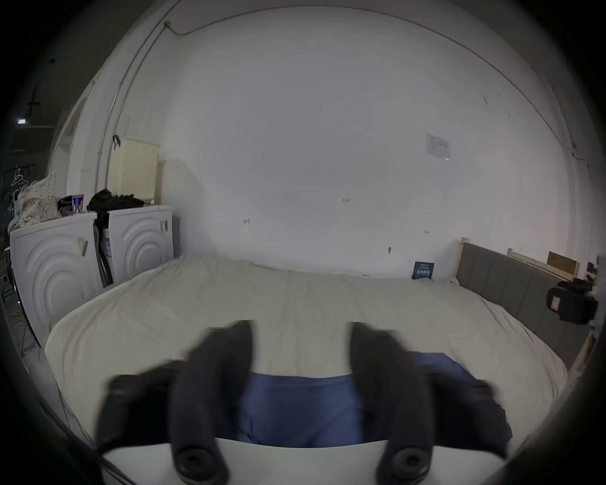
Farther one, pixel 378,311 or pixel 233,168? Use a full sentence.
In terms of distance to the camera, between pixel 378,311 and pixel 233,168 the larger belongs to pixel 233,168.
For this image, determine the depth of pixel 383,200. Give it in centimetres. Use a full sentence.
Along the camera's viewing axis, pixel 383,200 is 107.7 centimeters out.
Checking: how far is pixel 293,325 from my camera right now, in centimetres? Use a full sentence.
The depth at pixel 293,325 is 55.8 centimeters.
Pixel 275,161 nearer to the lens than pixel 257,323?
no
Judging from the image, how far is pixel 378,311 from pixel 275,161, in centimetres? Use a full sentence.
The estimated distance from pixel 275,161 to pixel 378,311 is 105.2 centimeters.
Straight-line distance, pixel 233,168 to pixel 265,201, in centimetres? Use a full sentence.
The actual distance between pixel 233,168 and pixel 265,201 is close to 34.4 centimeters.
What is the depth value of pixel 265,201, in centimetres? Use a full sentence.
The distance from the camera to pixel 265,201 is 115.6 centimeters.
